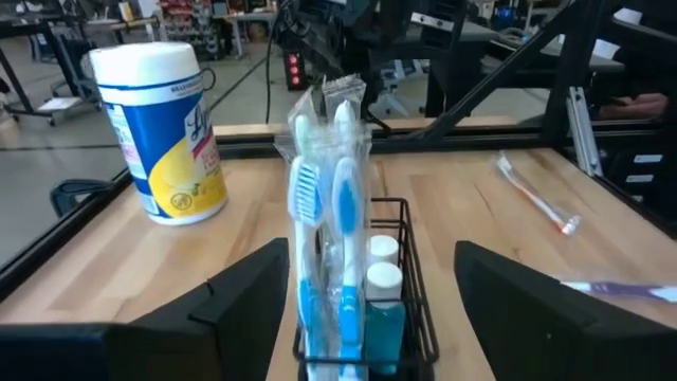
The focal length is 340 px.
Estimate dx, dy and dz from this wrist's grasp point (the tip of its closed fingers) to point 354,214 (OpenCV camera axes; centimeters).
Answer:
(-0.4, -1.0, 4.2)

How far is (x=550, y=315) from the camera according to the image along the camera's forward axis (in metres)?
0.065

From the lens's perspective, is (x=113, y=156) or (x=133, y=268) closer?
(x=133, y=268)

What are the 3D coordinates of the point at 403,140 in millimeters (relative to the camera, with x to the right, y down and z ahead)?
(109, -95, 604)

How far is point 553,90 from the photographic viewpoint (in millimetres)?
566

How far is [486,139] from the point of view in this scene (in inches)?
23.70

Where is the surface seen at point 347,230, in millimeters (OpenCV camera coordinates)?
(3, 16, 154)

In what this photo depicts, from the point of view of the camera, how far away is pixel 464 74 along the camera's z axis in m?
0.951

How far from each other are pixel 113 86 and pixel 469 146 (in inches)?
20.84

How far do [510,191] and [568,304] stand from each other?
46.9 cm

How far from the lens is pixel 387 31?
1.283 feet

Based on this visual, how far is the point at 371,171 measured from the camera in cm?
55.5

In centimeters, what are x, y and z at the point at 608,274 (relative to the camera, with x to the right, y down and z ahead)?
(26.9, 8.1, 34.1)

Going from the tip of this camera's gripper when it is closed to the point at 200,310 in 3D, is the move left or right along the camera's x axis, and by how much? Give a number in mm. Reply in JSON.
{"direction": "left", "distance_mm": 36}

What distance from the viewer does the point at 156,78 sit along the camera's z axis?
36.0 cm

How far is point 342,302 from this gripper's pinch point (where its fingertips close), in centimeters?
7.2

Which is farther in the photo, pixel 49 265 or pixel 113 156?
pixel 113 156

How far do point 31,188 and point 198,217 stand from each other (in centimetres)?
265.9

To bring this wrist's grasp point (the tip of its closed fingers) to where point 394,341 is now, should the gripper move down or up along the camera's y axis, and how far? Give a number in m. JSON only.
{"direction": "down", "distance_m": 0.079}

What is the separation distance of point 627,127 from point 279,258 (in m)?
0.765

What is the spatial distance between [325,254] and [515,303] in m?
0.107

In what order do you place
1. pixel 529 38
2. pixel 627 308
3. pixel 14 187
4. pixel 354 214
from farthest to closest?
1. pixel 14 187
2. pixel 529 38
3. pixel 627 308
4. pixel 354 214

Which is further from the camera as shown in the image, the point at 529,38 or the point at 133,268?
the point at 529,38

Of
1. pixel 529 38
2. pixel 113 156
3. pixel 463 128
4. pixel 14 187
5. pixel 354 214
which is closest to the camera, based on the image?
pixel 354 214

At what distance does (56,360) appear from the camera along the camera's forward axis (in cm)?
3.6

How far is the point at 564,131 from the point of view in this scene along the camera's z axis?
1.922 feet

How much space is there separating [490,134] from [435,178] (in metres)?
0.192
